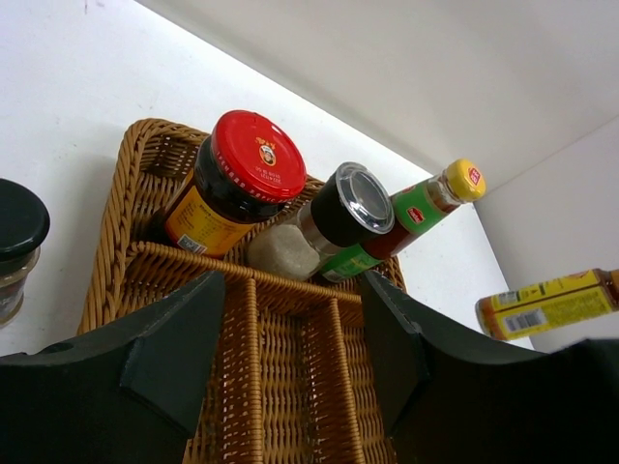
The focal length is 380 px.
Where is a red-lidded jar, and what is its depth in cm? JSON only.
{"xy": [248, 173], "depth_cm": 21.2}
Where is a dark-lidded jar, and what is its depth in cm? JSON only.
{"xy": [24, 217], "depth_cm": 16.5}
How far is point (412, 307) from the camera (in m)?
0.100
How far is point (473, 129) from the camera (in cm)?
73.2
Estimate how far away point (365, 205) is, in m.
0.281
